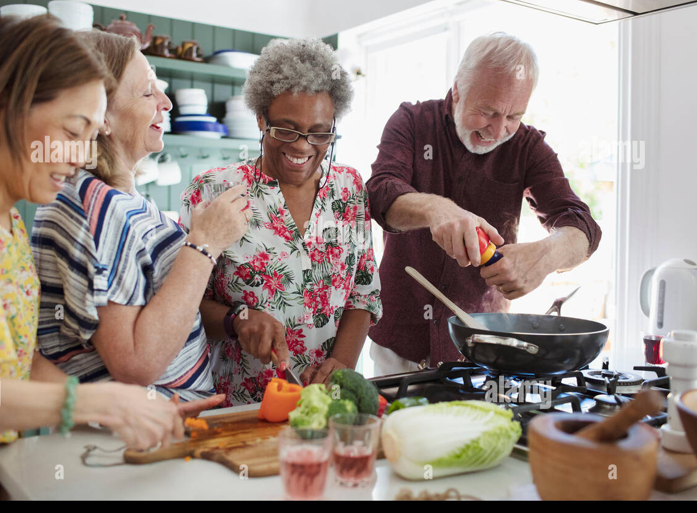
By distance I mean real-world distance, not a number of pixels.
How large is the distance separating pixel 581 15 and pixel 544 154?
1.40ft

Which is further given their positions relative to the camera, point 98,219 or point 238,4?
point 238,4

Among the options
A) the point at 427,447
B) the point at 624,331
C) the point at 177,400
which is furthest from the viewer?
the point at 624,331

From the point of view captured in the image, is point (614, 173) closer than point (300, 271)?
No

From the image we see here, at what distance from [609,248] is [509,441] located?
86.4 inches

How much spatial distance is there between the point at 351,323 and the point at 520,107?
2.56ft

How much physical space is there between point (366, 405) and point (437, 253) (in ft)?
3.20

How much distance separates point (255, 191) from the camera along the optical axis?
1.70m

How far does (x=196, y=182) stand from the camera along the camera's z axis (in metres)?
1.71

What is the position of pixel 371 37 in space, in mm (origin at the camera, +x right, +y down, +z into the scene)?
(149, -1429, 4249)

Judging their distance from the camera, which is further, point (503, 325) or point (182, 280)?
point (503, 325)

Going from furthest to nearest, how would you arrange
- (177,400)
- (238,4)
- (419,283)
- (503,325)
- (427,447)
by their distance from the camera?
(238,4) → (419,283) → (503,325) → (177,400) → (427,447)

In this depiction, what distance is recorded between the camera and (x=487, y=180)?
204cm

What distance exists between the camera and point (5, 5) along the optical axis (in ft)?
10.4

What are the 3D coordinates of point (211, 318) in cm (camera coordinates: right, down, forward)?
(-34, 15, 161)

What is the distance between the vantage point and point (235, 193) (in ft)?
4.44

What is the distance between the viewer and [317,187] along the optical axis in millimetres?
1780

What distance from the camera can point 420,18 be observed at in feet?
12.6

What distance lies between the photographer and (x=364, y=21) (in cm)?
404

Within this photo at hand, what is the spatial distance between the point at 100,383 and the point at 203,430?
0.30 meters

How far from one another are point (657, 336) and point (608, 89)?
143 centimetres

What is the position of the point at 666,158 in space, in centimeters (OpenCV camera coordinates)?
(117, -36, 242)

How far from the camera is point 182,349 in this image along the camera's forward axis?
135 cm
